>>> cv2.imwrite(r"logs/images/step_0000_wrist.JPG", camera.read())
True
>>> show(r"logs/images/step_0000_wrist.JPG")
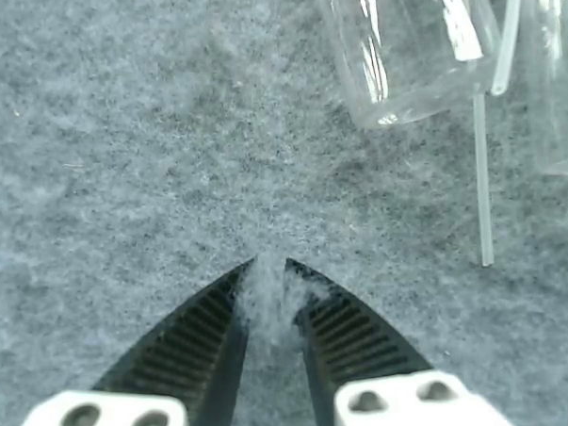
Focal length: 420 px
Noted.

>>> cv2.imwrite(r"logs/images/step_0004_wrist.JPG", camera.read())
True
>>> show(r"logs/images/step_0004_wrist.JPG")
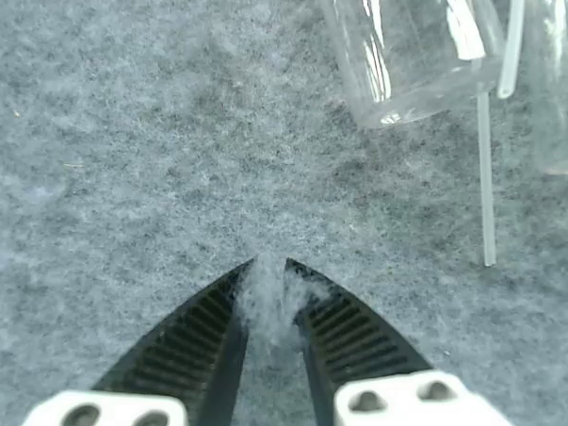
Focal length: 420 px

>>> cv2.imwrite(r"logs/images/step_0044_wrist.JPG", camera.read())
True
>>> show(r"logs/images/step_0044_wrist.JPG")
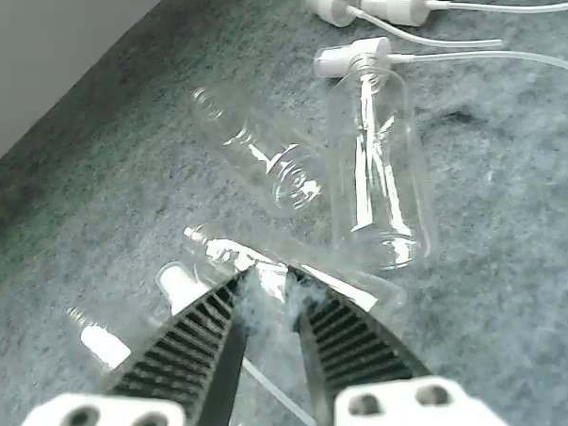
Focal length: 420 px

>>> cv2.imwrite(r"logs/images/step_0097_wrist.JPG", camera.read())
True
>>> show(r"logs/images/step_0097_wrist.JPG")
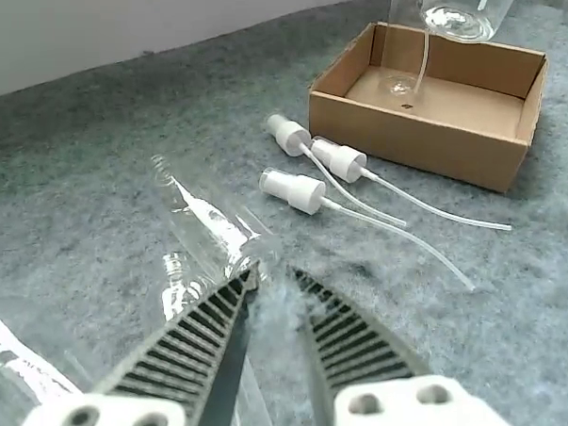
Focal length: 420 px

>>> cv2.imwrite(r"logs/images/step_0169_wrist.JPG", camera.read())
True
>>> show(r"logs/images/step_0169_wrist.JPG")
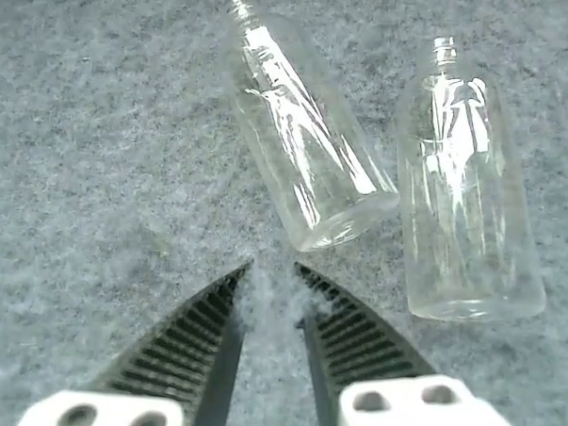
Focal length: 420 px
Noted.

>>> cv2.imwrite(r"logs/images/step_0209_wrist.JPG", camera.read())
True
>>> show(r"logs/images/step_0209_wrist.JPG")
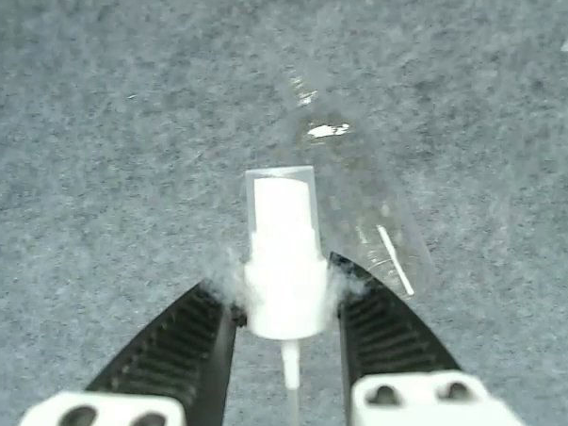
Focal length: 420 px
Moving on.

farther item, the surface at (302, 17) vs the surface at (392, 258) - The surface at (392, 258).
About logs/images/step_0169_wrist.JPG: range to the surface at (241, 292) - 4.8 in.
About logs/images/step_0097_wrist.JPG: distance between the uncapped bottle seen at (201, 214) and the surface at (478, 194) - 7.5 in.
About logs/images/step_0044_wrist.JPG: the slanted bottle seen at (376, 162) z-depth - 8.7 in.
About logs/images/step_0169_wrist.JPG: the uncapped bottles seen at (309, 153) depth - 6.0 in.
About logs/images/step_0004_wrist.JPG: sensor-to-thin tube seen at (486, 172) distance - 5.3 in.
